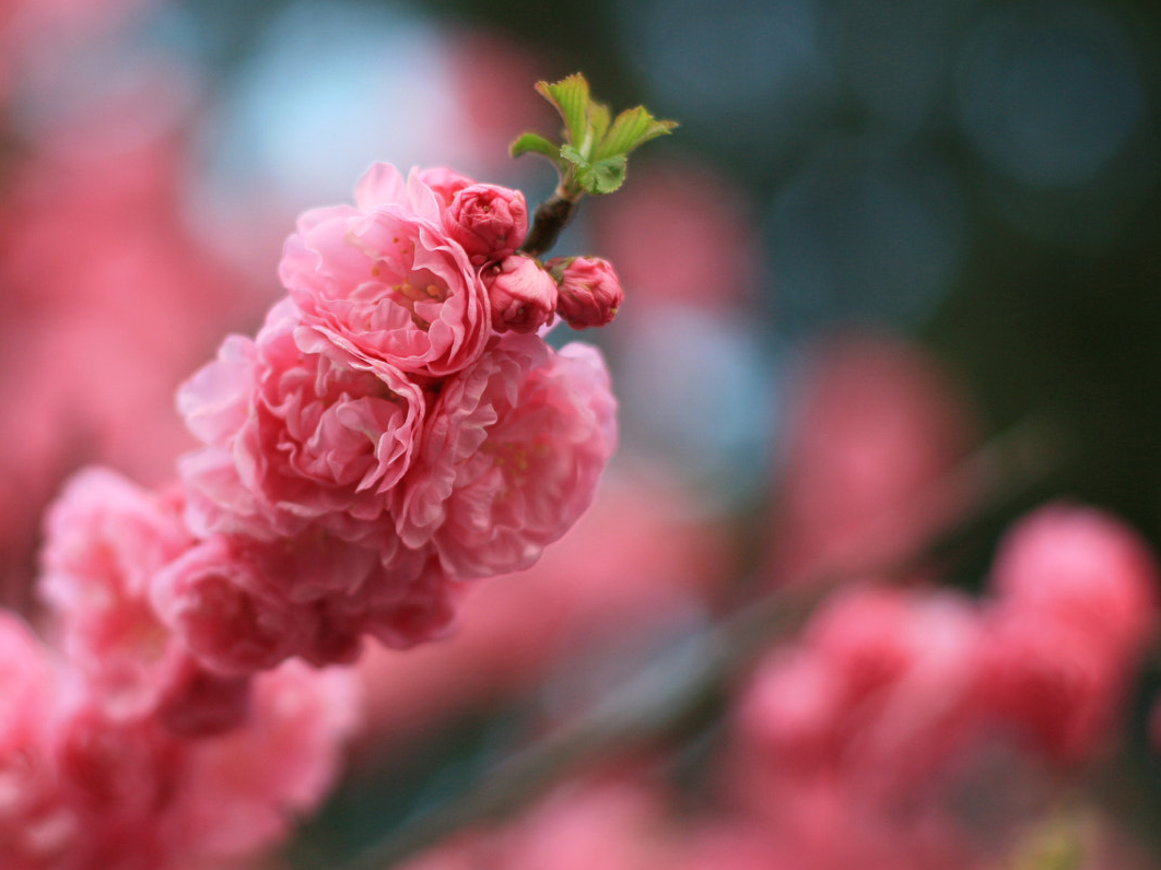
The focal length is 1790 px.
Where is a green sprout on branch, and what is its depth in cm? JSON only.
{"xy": [582, 151], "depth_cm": 16.1}
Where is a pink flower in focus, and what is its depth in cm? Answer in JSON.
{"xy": [295, 433], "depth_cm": 16.2}
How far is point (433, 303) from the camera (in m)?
0.16
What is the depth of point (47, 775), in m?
0.20
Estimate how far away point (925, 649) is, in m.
0.26
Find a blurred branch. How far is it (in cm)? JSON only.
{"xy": [669, 688], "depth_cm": 28.1}
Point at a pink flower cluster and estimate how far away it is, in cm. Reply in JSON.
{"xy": [0, 829], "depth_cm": 19.9}
